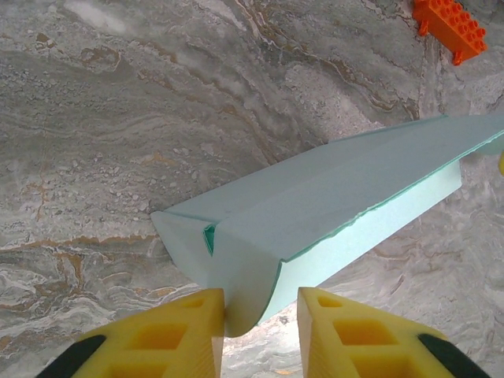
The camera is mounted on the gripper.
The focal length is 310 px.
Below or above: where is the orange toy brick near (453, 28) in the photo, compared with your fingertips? above
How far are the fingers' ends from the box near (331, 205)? 3.9cm
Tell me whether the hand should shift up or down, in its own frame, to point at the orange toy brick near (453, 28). up
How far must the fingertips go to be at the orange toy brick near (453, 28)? 38.0cm
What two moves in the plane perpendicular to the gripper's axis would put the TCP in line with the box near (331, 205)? 2.3cm right / 2.3cm up
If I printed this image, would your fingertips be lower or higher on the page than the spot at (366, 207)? lower
